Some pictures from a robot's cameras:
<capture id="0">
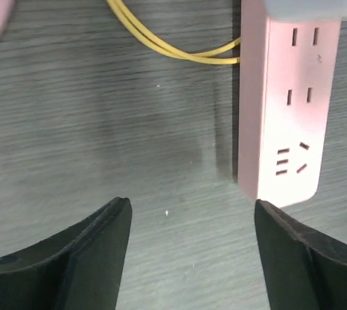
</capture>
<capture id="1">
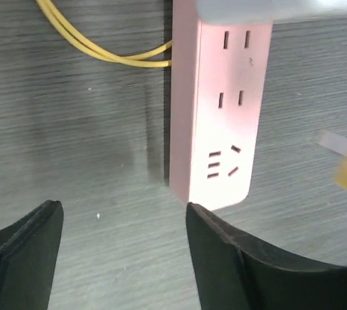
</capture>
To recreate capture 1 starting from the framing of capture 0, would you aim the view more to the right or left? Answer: right
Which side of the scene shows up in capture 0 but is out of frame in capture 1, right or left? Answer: left
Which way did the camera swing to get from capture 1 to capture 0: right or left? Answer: left
